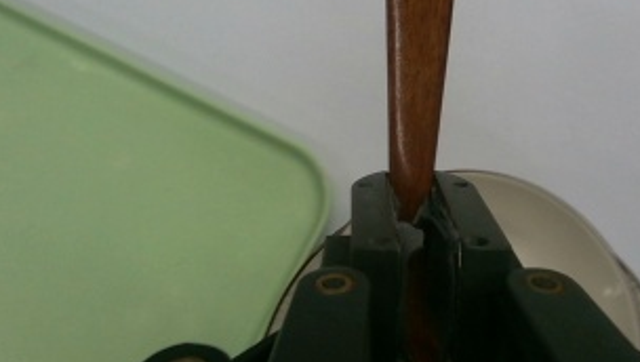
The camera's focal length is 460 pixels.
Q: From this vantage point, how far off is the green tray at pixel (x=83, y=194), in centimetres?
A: 26.6 cm.
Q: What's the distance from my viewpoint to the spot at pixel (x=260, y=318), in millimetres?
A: It's 233 mm away.
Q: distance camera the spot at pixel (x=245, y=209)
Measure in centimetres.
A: Estimated at 25.0 cm.
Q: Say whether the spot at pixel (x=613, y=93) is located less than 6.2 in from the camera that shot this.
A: no
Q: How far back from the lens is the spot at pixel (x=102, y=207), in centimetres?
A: Roughly 26.2 cm from the viewpoint.
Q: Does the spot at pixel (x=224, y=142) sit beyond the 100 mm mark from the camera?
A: yes
